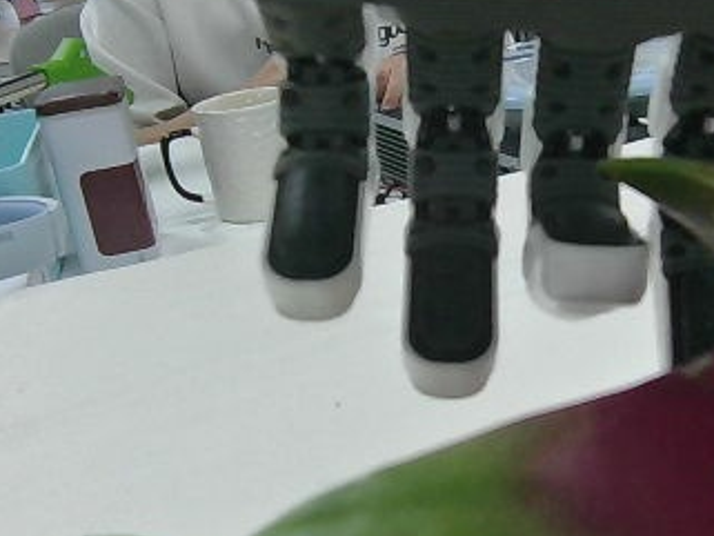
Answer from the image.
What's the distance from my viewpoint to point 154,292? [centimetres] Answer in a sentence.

In this image, the depth of point 154,292 is roughly 48.4 cm.

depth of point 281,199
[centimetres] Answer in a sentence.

Point 281,199 appears at a camera distance of 16.6 cm.

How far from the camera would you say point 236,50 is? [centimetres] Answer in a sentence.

From the viewpoint of this photo, point 236,50 is 126.6 cm away.

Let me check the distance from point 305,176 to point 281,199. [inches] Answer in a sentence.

Going straight from point 305,176 to point 281,199 covers 0.2 in.

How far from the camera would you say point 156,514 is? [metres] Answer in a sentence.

Point 156,514 sits 0.308 m from the camera.

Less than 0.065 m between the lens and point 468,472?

no

